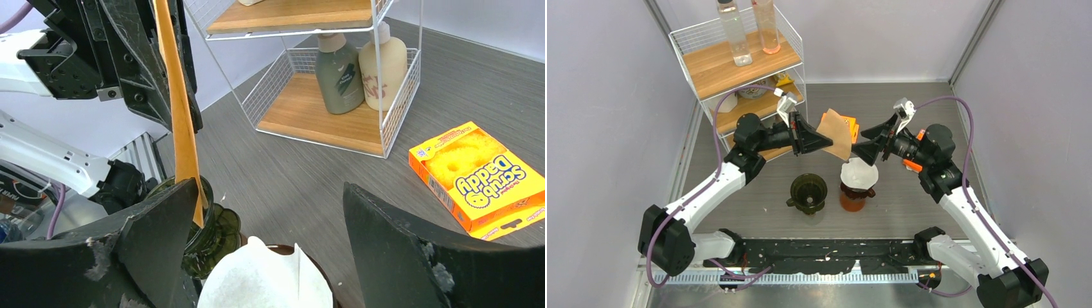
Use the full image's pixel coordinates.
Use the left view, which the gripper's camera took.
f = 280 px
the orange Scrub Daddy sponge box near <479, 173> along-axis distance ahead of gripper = 13.4 cm.
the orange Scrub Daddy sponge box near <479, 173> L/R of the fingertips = Right.
